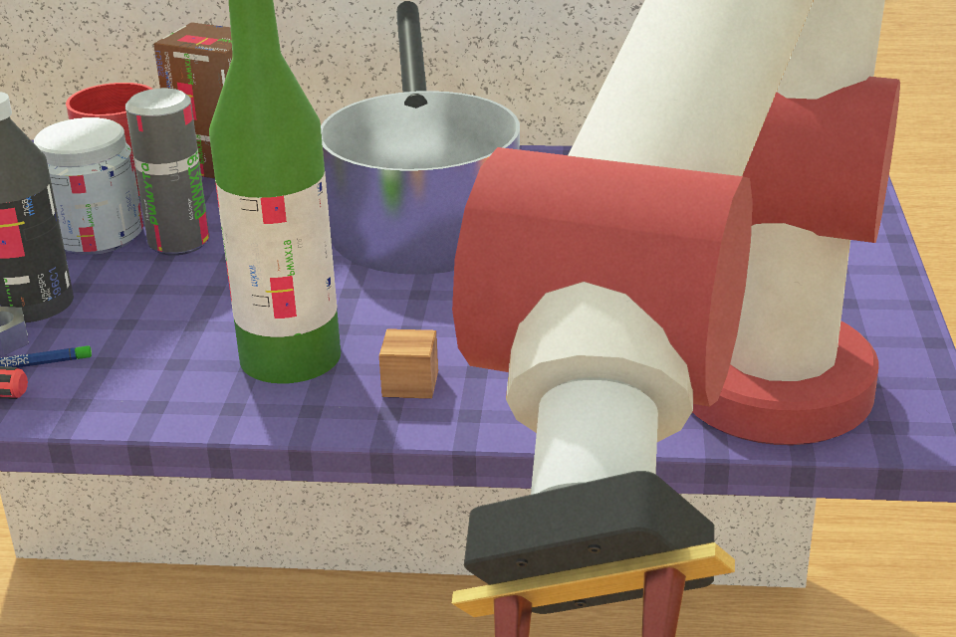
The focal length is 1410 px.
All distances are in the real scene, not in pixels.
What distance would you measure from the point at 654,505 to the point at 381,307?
610 mm

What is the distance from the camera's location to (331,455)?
3.157ft

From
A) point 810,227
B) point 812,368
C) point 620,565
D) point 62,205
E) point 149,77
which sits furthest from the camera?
point 149,77

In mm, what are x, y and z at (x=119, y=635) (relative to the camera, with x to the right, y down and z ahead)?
(-459, 406, 1811)

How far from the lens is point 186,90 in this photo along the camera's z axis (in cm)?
130.2

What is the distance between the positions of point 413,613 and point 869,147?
114.3 centimetres

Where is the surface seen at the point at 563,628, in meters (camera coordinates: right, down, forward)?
(0.108, 0.395, 1.801)

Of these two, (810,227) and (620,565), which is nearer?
(620,565)

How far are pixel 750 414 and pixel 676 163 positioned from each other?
34.3 centimetres

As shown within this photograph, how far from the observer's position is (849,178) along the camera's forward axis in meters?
0.85

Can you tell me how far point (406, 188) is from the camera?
1.13 m

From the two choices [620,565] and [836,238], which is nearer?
[620,565]

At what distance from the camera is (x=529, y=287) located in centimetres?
60.9

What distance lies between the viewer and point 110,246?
120.9 centimetres

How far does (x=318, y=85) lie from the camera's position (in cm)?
155.3

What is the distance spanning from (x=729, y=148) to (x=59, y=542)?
4.907 ft

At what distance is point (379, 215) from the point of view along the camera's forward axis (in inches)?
45.10
